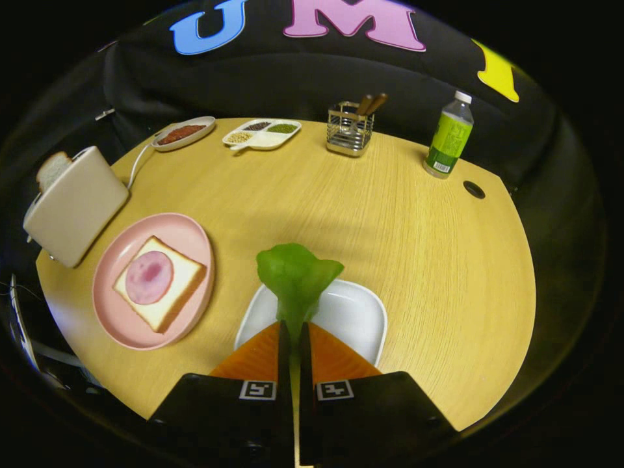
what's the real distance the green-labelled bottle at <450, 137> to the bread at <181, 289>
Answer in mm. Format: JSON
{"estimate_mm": 477}
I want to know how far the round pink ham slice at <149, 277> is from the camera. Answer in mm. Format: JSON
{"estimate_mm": 196}
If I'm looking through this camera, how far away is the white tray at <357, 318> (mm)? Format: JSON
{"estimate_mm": 197}
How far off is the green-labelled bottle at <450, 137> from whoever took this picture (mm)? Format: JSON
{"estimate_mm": 279}
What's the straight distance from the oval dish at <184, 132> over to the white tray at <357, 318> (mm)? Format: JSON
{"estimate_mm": 668}
